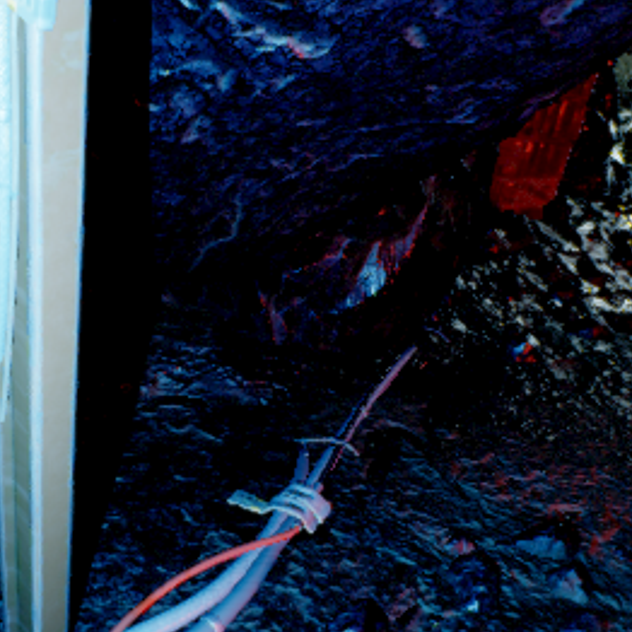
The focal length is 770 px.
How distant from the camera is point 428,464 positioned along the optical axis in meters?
3.57

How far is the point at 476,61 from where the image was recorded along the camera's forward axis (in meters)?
2.51

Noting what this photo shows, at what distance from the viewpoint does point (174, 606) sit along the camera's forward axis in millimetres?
2515

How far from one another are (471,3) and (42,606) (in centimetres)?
205

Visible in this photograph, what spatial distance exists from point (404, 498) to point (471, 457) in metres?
0.53

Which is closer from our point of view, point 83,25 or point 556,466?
point 83,25

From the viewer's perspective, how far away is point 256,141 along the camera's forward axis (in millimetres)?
2734

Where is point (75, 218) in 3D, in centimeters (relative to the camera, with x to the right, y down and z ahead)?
(-50, -19, 159)

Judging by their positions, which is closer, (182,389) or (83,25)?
(83,25)

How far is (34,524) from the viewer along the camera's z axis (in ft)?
6.37

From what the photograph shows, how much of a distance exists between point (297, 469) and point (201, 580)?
0.81 metres

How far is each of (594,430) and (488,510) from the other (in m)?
1.00

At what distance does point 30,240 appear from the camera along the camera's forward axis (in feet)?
5.08

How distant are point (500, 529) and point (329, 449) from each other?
813mm

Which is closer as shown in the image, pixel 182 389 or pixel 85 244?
pixel 85 244

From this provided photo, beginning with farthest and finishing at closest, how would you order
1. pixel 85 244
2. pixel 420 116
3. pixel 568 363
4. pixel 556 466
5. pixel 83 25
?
pixel 568 363 → pixel 556 466 → pixel 85 244 → pixel 420 116 → pixel 83 25

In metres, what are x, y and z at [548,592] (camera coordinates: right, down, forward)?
(0.88, 1.08, 2.97)

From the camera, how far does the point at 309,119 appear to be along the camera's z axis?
8.76ft

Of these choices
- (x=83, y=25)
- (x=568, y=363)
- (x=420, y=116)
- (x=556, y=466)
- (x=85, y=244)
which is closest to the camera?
(x=83, y=25)

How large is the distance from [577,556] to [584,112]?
4.41 metres

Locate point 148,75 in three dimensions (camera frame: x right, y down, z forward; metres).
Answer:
(-0.52, -0.70, 2.39)

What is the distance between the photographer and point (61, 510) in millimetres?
1981

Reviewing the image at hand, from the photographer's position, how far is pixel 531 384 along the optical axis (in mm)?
4402
